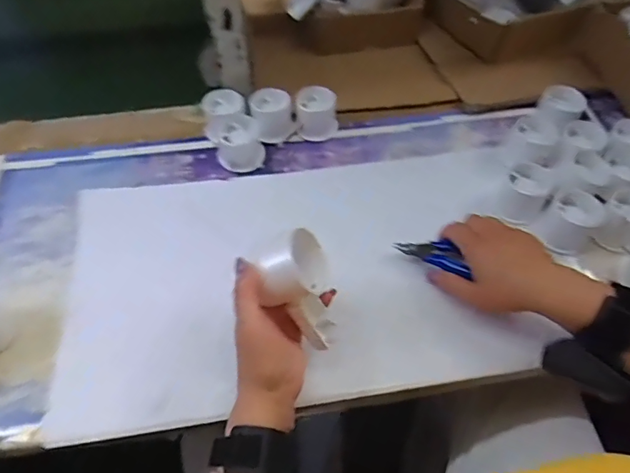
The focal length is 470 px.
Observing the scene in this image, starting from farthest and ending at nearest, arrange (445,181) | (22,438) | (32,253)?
(445,181)
(32,253)
(22,438)

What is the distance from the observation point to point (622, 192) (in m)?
0.522

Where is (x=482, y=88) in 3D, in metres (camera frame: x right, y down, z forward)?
(0.265, -0.233, 0.736)

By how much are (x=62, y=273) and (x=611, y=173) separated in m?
0.626

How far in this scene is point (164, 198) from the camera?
0.565 metres

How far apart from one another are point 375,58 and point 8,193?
0.556 metres

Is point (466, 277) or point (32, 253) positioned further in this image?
point (32, 253)

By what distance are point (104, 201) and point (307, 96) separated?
29.3 centimetres

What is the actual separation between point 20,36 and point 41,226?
496mm

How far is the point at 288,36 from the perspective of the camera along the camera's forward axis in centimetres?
74.4

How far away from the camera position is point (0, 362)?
461 mm

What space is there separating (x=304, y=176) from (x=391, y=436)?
1.171ft

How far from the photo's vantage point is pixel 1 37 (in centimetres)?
84.2

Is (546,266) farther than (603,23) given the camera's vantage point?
No

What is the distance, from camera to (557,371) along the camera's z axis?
1.348 feet

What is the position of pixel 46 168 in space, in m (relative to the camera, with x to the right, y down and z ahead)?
(-0.343, -0.087, 0.593)

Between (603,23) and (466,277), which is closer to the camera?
(466,277)

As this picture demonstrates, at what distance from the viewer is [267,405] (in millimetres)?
364

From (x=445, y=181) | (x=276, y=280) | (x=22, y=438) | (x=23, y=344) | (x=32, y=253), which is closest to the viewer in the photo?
(x=276, y=280)

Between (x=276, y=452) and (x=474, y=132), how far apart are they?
497 mm

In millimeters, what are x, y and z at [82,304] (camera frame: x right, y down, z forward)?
(-253, 74, 505)

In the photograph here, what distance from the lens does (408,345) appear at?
0.514 metres

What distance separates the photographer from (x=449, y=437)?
595 millimetres
